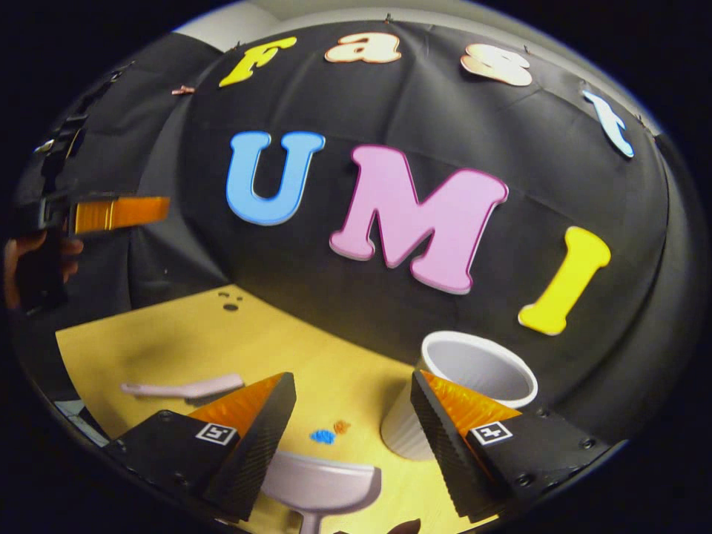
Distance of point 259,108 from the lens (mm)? Approx. 530 millimetres.
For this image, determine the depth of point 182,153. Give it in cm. Approx. 64.3 centimetres.
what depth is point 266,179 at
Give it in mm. Approx. 615 millimetres.
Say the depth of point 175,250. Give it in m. Approx. 0.749 metres.
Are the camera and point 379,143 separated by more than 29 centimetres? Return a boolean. True
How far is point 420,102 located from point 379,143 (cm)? Approx. 16.4 centimetres.
